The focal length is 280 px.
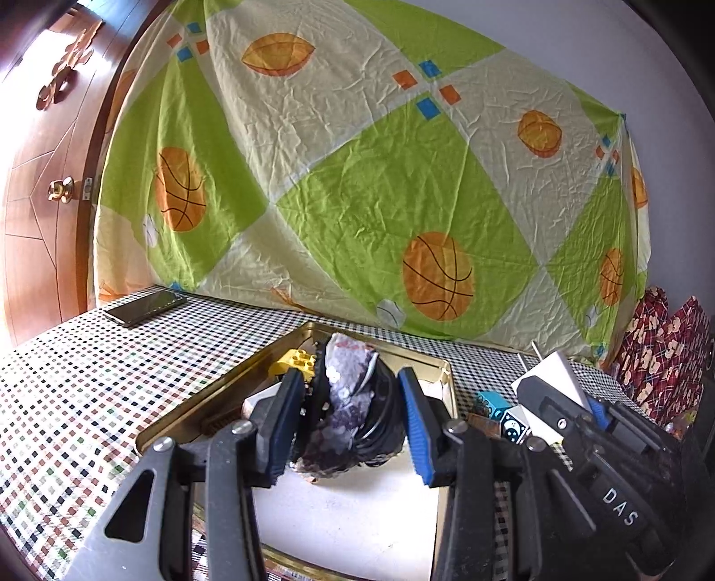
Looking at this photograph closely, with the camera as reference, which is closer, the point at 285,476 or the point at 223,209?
the point at 285,476

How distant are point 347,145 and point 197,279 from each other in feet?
1.198

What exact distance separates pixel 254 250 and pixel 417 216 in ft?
0.977

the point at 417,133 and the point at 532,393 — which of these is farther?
the point at 417,133

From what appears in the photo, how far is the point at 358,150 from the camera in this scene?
408mm

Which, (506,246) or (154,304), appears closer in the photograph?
(154,304)

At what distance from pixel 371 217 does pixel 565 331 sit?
0.553m

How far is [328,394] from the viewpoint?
0.111 m

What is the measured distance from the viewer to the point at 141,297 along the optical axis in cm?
39.8

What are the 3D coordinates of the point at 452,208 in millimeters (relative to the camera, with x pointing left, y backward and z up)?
(-185, -443, 174)

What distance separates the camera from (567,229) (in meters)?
0.457

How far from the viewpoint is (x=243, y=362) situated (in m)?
0.233

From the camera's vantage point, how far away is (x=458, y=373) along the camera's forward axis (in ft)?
1.364

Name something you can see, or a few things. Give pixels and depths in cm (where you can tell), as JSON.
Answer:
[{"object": "yellow brick", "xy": [295, 360]}, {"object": "phone", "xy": [145, 306], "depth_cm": 36.9}, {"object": "gold tin tray", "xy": [448, 373], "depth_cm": 30.1}]

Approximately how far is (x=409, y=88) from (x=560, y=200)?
40.0 cm

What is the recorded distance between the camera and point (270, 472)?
0.065m

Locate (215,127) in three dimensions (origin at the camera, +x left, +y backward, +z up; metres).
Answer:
(0.253, -0.388, 0.336)

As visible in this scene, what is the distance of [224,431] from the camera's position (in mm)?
73
